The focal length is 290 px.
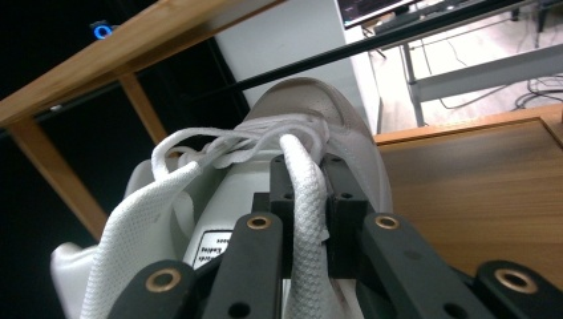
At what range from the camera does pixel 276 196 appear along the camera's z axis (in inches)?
3.27

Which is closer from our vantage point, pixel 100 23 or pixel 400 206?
pixel 400 206

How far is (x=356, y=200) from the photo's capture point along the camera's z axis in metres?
0.077

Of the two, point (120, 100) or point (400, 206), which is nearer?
point (400, 206)

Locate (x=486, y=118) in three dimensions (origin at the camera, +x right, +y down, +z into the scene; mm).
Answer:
(206, -40, 287)

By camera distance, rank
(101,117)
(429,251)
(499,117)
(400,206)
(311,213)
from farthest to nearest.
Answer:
(101,117) → (499,117) → (400,206) → (311,213) → (429,251)

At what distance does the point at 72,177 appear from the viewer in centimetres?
30.8

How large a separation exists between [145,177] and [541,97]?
2.242 meters

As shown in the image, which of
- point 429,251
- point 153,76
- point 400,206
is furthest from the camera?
point 153,76

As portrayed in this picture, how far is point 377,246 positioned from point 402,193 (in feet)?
0.657

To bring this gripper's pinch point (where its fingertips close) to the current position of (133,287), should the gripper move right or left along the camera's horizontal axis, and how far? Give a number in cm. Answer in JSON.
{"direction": "left", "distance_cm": 3.7}

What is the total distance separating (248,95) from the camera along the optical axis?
186.5 cm

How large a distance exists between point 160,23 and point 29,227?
49.06 inches

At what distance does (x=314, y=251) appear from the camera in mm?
77

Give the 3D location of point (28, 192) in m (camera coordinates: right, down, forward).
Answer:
(-0.883, 0.115, 1.002)

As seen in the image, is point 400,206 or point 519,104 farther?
point 519,104

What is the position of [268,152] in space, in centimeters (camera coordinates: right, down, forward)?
(-0.6, -0.4, 14.9)

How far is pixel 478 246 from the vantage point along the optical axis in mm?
180

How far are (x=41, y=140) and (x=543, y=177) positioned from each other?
1.437 feet

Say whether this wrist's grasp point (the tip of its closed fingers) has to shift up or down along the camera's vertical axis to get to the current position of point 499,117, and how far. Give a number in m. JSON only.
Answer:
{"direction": "up", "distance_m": 0.047}

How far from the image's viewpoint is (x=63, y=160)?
30.2cm

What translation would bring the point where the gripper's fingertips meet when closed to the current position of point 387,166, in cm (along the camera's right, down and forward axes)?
(9.7, 0.1, 17.5)

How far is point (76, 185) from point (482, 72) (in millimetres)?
1785

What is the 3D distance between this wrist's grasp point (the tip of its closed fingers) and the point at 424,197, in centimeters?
16.3

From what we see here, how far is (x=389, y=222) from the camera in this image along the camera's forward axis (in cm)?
7.5

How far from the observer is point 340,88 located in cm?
170.3

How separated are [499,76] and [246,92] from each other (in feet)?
4.600
